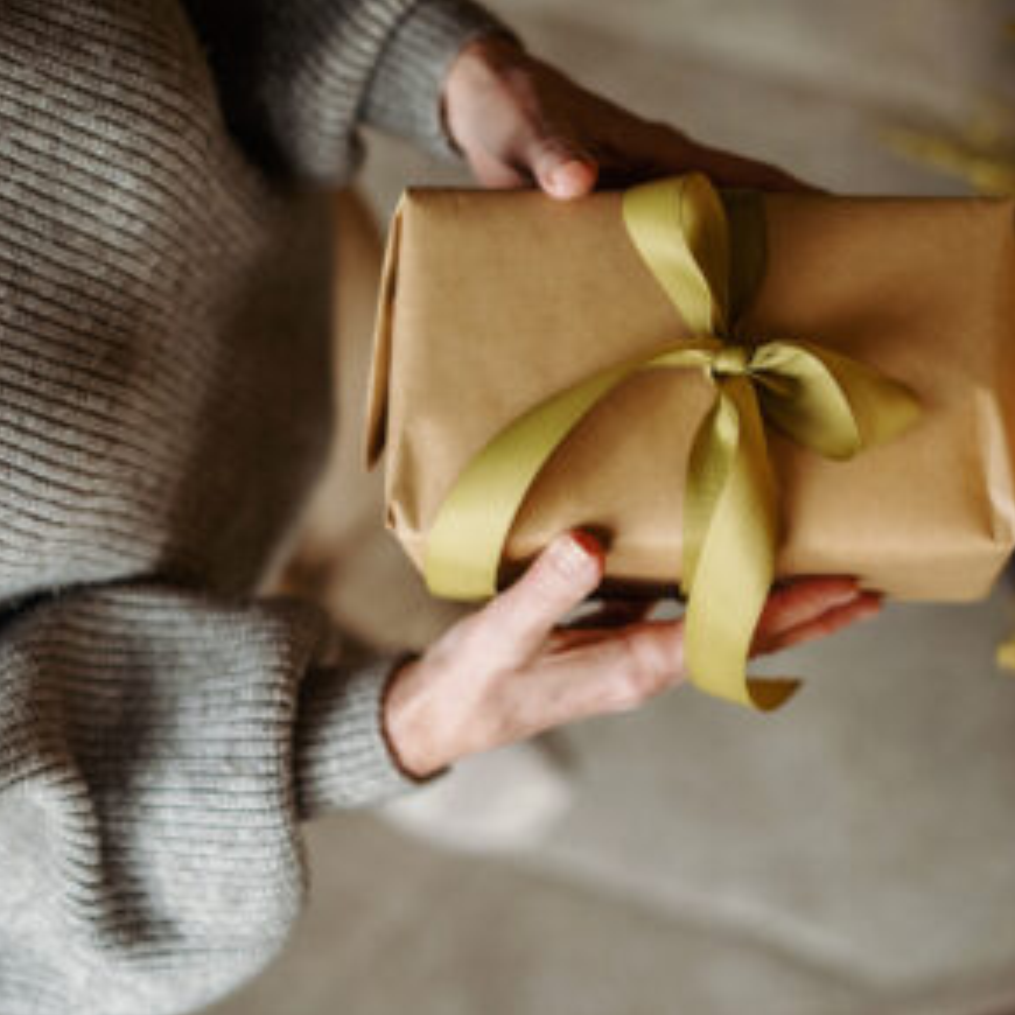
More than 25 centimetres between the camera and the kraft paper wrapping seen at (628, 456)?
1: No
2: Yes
2
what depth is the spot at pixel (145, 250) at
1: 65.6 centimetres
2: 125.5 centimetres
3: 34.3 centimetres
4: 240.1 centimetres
1
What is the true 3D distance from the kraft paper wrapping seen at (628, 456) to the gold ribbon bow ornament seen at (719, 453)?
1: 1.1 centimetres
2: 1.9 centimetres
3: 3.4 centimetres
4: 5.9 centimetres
3
